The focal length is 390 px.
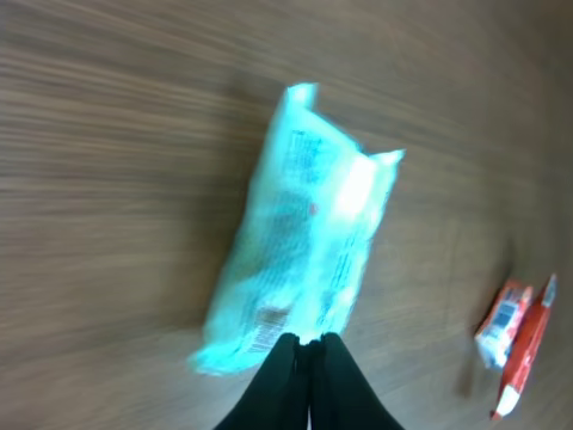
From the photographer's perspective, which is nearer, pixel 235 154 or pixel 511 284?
pixel 235 154

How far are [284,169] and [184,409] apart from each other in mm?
115

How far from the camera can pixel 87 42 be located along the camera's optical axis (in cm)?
13.6

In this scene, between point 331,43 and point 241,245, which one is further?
point 331,43

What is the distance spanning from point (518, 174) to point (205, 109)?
32.5 centimetres

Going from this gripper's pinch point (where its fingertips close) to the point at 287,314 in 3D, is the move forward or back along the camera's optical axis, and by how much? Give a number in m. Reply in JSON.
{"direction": "forward", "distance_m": 0.063}

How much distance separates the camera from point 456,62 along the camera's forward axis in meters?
0.274

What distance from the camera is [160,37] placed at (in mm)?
150

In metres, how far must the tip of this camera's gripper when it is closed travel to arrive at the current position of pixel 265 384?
0.030

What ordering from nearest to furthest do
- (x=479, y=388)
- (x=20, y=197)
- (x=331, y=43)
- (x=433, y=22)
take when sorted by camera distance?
(x=20, y=197) < (x=331, y=43) < (x=433, y=22) < (x=479, y=388)

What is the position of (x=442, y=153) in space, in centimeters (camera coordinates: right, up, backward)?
(11.4, 4.5, -27.5)

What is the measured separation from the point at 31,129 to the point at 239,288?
0.089 m

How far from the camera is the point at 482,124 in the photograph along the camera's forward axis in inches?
12.11

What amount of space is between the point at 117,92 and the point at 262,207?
67mm

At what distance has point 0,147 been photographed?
0.413 feet

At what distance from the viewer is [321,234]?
163 millimetres

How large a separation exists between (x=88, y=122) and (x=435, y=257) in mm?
241

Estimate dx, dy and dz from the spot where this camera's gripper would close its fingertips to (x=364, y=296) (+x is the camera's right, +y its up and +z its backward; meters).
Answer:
(0.044, -0.017, -0.145)

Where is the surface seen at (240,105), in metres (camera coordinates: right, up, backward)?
(-0.020, 0.048, -0.174)

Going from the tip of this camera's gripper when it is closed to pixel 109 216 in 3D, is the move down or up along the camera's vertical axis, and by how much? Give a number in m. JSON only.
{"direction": "up", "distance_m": 0.033}

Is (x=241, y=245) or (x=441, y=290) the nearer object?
(x=241, y=245)

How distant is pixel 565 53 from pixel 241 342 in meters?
0.469

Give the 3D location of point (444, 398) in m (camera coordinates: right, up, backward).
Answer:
(0.134, -0.155, -0.318)

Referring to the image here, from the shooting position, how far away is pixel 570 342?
533mm

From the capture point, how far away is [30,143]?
0.427 ft

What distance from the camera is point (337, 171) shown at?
16.4 centimetres

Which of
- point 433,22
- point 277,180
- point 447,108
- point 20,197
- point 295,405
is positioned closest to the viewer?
point 295,405
